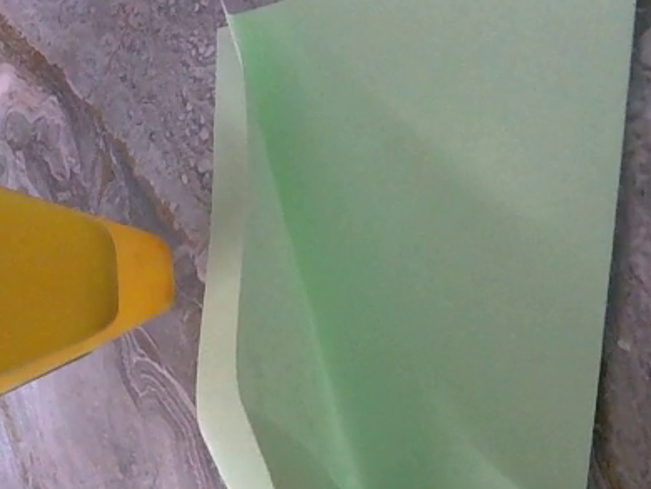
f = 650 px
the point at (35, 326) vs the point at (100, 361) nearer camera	The point at (35, 326)
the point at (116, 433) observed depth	19.6 cm
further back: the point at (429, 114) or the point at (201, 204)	The point at (201, 204)
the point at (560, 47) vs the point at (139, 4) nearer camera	The point at (560, 47)
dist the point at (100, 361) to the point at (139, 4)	10.5 cm
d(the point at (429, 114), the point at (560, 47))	2.4 cm
